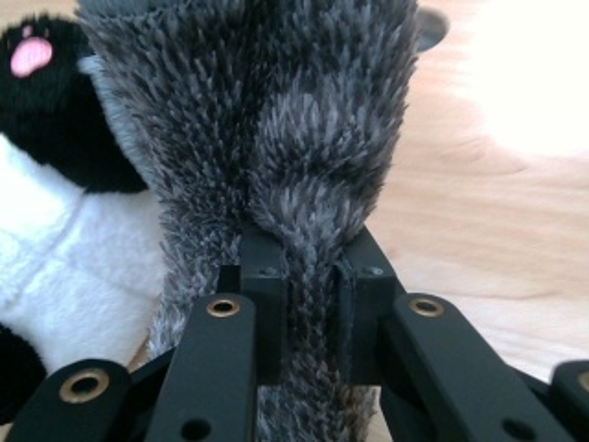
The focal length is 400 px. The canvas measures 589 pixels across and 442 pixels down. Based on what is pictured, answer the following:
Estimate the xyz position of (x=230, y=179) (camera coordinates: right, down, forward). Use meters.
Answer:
(-0.014, -0.009, 0.090)

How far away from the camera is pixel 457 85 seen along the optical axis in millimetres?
239

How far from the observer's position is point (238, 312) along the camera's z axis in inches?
2.71

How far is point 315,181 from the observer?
84mm

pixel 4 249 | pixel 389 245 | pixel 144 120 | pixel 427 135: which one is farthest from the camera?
pixel 427 135

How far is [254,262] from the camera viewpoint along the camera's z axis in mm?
79

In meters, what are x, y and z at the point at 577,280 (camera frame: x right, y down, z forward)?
(0.115, 0.024, 0.170)

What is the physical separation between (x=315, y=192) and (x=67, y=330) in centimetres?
12.2

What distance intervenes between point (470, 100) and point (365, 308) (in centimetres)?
19.6

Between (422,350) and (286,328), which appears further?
(286,328)

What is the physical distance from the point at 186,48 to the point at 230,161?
0.080ft

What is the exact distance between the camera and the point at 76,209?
14.3cm

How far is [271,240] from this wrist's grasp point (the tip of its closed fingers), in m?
0.026

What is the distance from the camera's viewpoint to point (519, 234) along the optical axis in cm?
18.5

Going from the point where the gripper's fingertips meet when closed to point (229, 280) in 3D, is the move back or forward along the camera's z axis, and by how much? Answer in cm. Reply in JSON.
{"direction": "back", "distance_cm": 2.7}

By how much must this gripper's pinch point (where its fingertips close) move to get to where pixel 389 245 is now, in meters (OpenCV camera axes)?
(0.044, 0.006, 0.083)

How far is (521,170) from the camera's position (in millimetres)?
202

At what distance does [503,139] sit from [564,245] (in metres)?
0.064

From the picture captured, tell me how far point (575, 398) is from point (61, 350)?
0.524ft

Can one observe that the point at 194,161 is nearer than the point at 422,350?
No

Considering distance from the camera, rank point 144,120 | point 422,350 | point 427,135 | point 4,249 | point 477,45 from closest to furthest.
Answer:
point 422,350, point 144,120, point 4,249, point 427,135, point 477,45

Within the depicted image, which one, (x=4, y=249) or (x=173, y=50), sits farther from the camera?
(x=4, y=249)

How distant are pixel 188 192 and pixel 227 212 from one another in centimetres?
1.0

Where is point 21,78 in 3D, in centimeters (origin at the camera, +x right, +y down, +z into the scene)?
(-8.6, -4.5, 12.0)

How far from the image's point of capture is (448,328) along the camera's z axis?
0.221 feet

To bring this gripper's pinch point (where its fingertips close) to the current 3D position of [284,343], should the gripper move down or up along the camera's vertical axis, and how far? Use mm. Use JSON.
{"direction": "down", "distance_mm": 18}

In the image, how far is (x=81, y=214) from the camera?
144 millimetres
